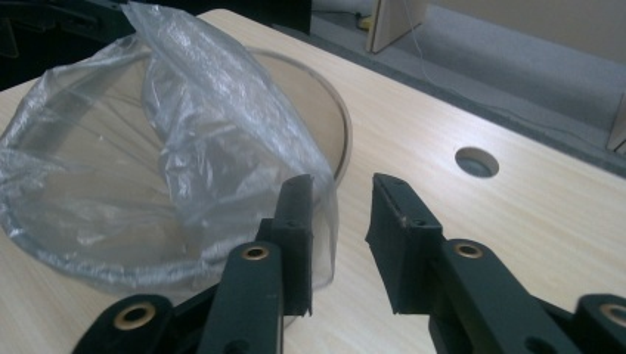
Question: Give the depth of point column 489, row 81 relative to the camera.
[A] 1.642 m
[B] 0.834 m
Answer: [A] 1.642 m

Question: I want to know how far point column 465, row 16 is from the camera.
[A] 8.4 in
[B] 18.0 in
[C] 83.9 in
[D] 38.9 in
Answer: [C] 83.9 in

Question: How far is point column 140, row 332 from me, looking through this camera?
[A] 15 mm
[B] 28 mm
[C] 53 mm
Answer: [C] 53 mm

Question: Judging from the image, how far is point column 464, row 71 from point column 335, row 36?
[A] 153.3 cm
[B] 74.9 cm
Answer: [B] 74.9 cm

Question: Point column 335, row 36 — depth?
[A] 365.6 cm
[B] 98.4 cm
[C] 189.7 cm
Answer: [C] 189.7 cm

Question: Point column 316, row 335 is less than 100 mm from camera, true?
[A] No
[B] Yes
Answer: [A] No

